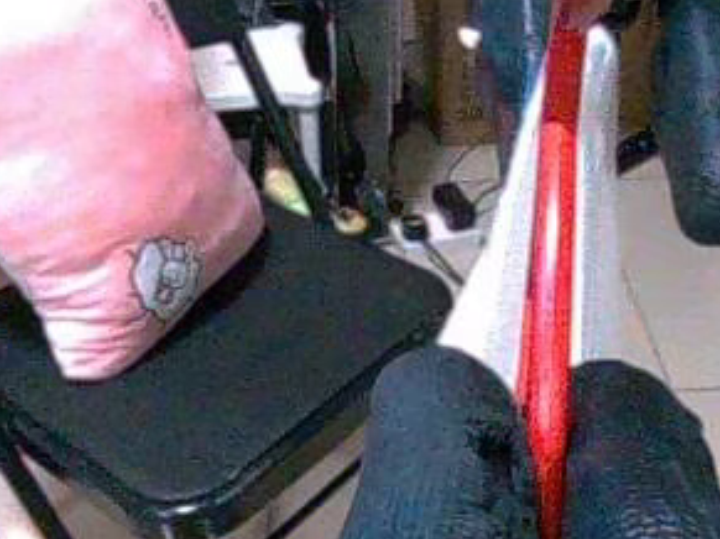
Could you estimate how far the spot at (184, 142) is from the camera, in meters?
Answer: 0.843 meters
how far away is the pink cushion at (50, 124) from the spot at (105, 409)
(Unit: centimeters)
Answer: 23.3 centimeters
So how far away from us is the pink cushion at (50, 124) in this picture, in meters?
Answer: 0.787 meters
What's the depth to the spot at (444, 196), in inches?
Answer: 61.0 inches
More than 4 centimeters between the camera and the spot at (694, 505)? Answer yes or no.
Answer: yes
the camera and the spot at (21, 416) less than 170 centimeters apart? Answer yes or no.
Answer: yes
